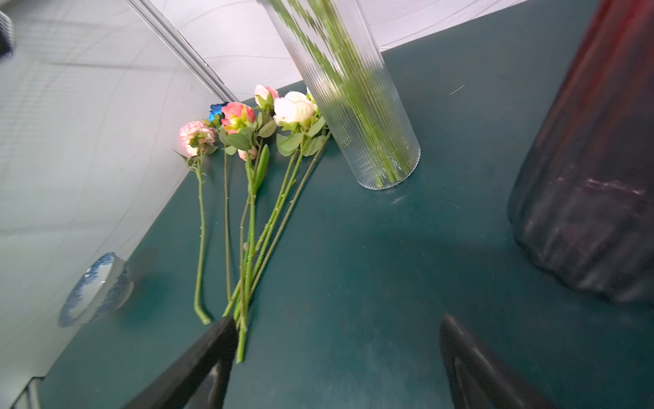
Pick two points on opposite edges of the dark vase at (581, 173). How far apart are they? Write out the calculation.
Physical size ≈ 13.9 cm
Edges: (581, 45), (581, 290)
Size in pixels = 290 − 45 = 245 px
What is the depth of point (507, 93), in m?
0.27
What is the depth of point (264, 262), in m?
0.31
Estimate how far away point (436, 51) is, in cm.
38.6
